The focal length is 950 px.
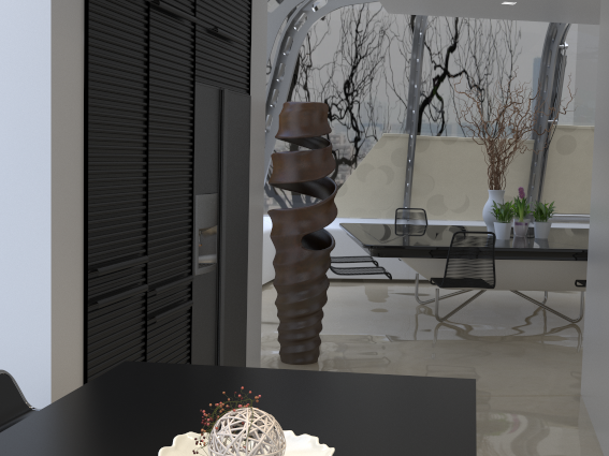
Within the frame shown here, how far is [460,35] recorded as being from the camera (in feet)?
35.3

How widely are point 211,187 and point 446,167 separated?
6.69 m

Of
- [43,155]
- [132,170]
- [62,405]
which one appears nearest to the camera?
[62,405]

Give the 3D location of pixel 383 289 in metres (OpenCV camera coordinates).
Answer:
(0.89, 0.68, 10.59)

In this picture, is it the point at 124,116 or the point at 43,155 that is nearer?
the point at 43,155

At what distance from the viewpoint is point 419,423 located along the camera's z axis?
217 cm

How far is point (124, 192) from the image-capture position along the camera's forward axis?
153 inches

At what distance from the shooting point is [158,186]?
4.26 metres

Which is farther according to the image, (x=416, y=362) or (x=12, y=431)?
(x=416, y=362)

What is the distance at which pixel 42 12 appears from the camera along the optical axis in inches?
128

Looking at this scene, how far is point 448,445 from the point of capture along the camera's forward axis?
2.00 metres

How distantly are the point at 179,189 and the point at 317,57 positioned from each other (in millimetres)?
6590

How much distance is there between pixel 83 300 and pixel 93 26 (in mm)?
999

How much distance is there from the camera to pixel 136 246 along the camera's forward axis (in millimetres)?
4035

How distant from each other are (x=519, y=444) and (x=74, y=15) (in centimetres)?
303

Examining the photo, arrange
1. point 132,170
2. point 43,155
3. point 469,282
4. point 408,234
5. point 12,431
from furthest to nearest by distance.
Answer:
point 408,234 → point 469,282 → point 132,170 → point 43,155 → point 12,431

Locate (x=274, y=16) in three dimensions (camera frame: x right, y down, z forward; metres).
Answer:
(-0.28, -2.02, 9.22)

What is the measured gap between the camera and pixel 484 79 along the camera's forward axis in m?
11.0

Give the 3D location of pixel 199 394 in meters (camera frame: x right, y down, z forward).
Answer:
(-0.26, 0.42, 2.42)

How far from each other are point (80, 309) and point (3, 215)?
0.45 metres

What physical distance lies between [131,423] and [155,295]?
7.00 feet

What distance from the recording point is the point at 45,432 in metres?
2.08
